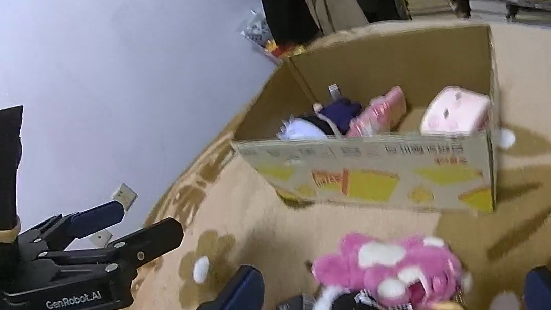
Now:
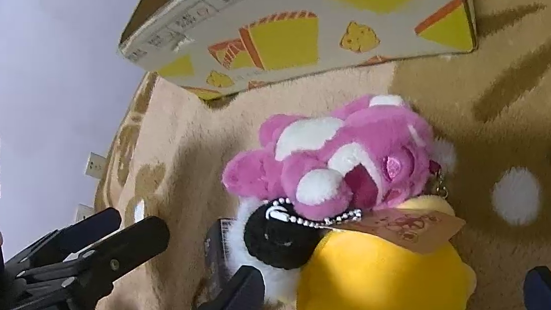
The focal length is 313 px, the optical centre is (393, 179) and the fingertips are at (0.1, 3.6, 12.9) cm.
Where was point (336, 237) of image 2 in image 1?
out of view
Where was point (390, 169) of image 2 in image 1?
[434, 284]
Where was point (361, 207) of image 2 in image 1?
[413, 303]
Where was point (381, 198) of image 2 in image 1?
[426, 300]
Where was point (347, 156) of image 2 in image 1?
[411, 273]
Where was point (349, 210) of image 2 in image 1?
[406, 303]
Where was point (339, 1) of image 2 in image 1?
[417, 174]
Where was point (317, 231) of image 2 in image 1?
out of view
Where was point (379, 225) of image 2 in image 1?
out of view
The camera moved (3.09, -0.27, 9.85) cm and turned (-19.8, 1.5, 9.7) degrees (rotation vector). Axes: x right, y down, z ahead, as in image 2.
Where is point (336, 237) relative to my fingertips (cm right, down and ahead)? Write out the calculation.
Same point in image 1: out of view, so can't triangulate
Depth by eye ~ 13.1 cm
Right of the camera = (x - centre x) * depth / focal length = (336 - 393) * 13.1 / 313 = -2.4 cm
Down from the camera = (y - centre y) * depth / focal length = (237 - 179) * 13.1 / 313 = 2.4 cm
Offset = (right, down, depth) - fingertips = (-2.4, 2.4, 13.1) - (0.1, 3.6, 12.9) = (-2.5, -1.2, 0.2) cm
Is that point where the fingertips would close? maybe
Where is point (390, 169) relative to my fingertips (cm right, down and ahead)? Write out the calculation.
Same point in image 1: (434, 284)
Lens distortion: too large to triangulate
Depth by eye ~ 13.2 cm
Right of the camera = (x - centre x) * depth / focal length = (390 - 393) * 13.2 / 313 = -0.1 cm
Down from the camera = (y - centre y) * depth / focal length = (169 - 179) * 13.2 / 313 = -0.4 cm
Offset = (right, down, depth) - fingertips = (-0.1, -0.4, 13.2) - (0.1, 3.6, 12.9) = (-0.2, -4.0, 0.3) cm
Is that point where the fingertips would close? no
